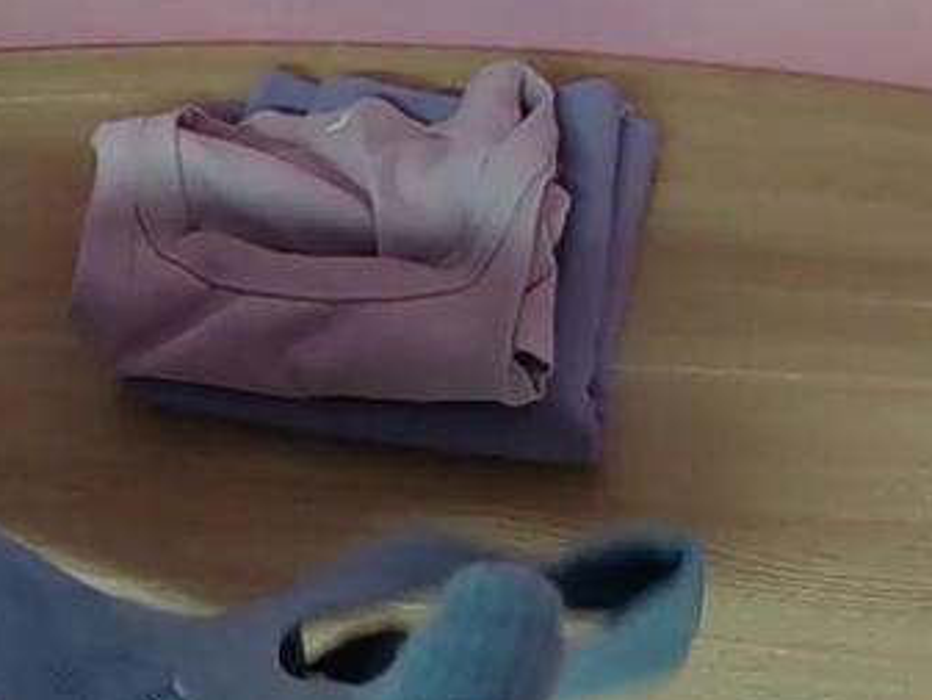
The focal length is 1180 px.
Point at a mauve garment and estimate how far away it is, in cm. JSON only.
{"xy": [369, 247], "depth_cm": 52.5}
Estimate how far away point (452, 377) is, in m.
0.492
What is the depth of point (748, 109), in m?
0.607
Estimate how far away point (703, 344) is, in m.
0.546
